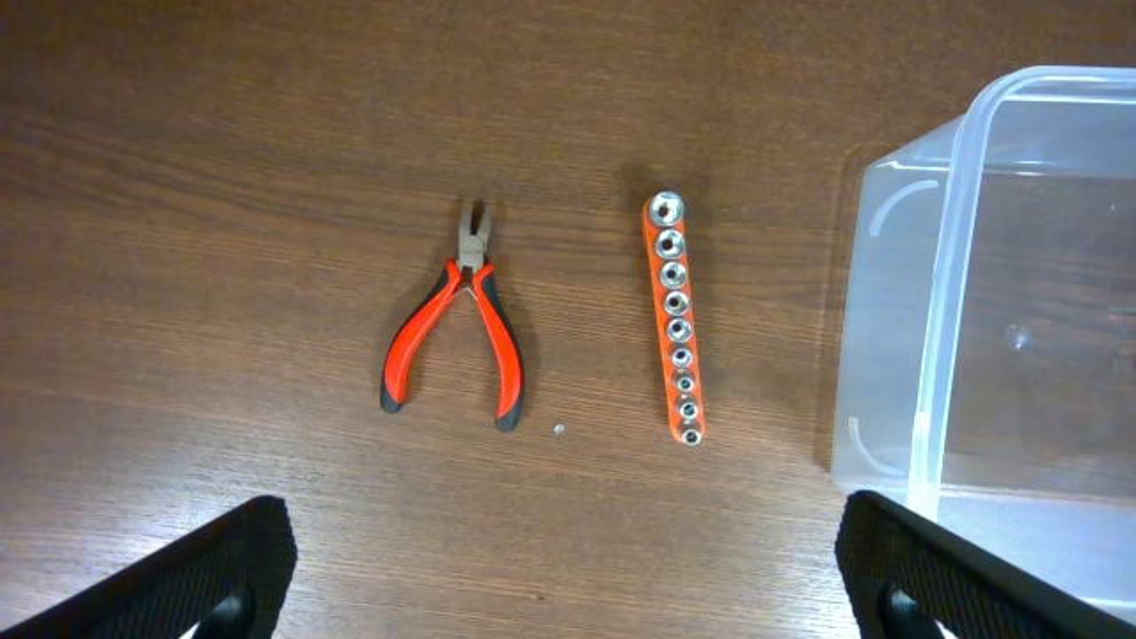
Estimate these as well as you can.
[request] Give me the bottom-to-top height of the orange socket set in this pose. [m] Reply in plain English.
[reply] In this pose, the height of the orange socket set is 0.021 m.
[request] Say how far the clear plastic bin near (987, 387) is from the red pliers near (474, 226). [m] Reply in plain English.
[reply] The segment joining the clear plastic bin near (987, 387) and the red pliers near (474, 226) has a length of 0.269 m.
